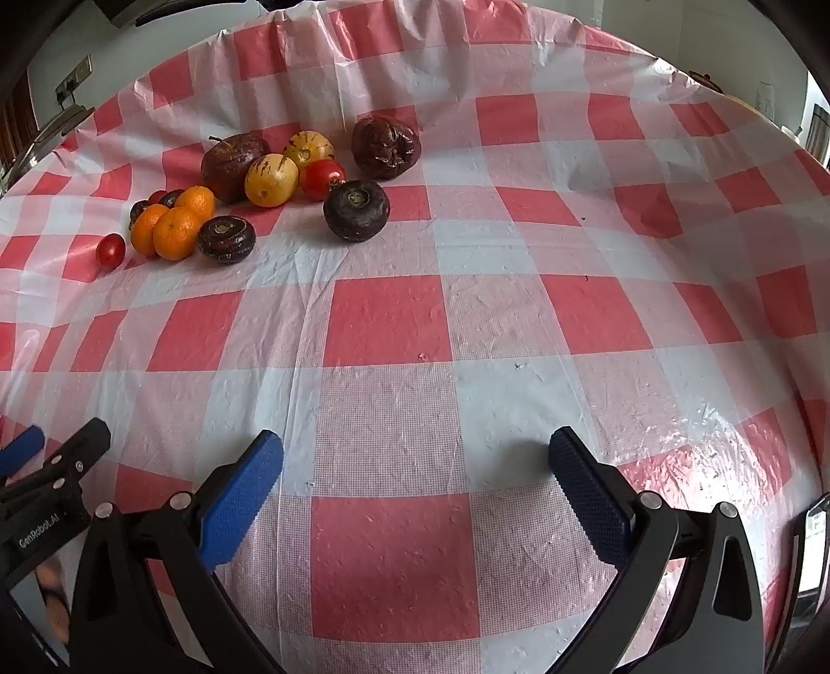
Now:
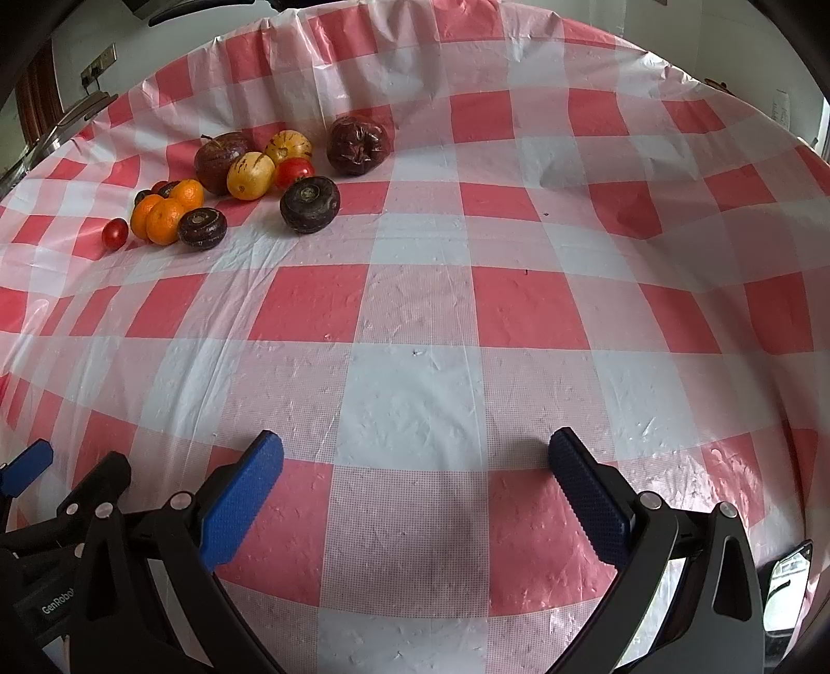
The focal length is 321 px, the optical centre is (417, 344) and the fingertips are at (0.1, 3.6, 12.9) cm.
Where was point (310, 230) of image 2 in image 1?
[361, 238]
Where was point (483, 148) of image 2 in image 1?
[510, 151]
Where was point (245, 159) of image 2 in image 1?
[267, 161]
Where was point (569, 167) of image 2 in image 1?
[594, 170]
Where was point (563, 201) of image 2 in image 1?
[593, 204]
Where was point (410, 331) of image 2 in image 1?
[506, 344]
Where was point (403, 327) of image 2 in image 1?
[498, 341]
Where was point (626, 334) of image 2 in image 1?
[674, 331]
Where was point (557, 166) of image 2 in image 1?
[583, 169]
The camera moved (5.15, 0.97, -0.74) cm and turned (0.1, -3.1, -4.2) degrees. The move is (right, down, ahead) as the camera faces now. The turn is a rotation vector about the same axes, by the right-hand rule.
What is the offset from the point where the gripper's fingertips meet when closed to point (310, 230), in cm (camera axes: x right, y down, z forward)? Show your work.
In image 1: (361, 238)
Lens distortion: too large to triangulate
Depth by eye ≈ 19.2 cm
Right of the camera ≈ -7.0 cm
Down from the camera ≈ -7.5 cm
Offset = (right, down, depth) - fingertips = (-7.0, -7.5, 19.2) - (0.1, 3.6, 12.9) = (-7.1, -11.1, 6.3) cm
If I closed now, would that point be between the fingertips? no
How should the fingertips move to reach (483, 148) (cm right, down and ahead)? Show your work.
In image 1: (510, 151)
Lens distortion: too large to triangulate
Depth by eye ≈ 24.8 cm
Right of the camera ≈ 6.0 cm
Down from the camera ≈ -17.9 cm
Offset = (right, down, depth) - fingertips = (6.0, -17.9, 24.8) - (0.1, 3.6, 12.9) = (5.9, -21.5, 11.9) cm
If I closed now, would that point be between the fingertips? no
